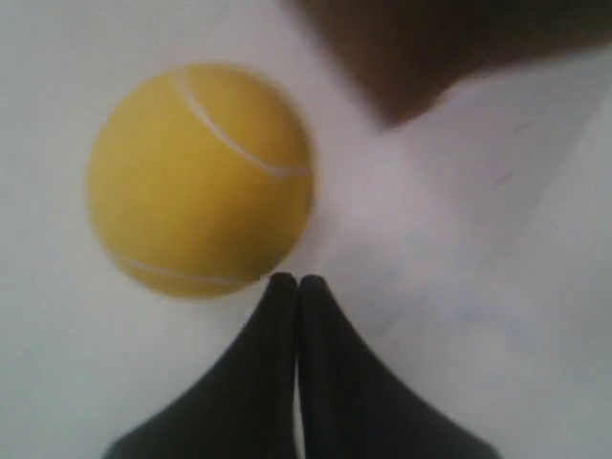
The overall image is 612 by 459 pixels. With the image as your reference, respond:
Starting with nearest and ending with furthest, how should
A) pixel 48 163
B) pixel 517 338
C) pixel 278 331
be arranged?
pixel 278 331, pixel 48 163, pixel 517 338

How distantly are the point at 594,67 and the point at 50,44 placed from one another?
265 millimetres

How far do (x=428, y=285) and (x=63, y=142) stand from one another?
157 mm

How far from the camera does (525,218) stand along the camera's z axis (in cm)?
23.5

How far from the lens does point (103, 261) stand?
0.539ft

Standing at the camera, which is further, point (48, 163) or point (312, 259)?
point (312, 259)

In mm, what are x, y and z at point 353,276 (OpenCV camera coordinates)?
(20, 28, 199)

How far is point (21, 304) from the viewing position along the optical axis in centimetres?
15.5

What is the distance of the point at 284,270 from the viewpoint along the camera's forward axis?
7.39 inches

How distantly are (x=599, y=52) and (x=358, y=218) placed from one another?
177 millimetres

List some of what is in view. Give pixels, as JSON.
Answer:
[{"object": "ball", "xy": [199, 178]}]

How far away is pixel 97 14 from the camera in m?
0.168

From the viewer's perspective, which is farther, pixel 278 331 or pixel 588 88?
pixel 588 88

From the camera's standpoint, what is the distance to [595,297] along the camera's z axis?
0.249m

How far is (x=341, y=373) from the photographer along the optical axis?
0.083 m

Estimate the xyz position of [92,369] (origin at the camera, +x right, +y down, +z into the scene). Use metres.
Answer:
(-0.072, 0.054, 0.161)

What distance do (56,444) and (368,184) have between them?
14.8 cm

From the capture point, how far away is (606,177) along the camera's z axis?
0.258 meters
